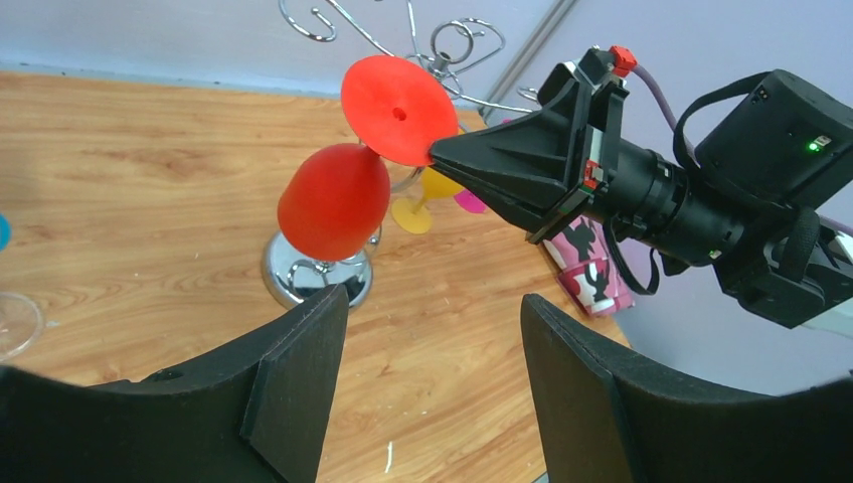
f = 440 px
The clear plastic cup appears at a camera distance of 39.4 cm.
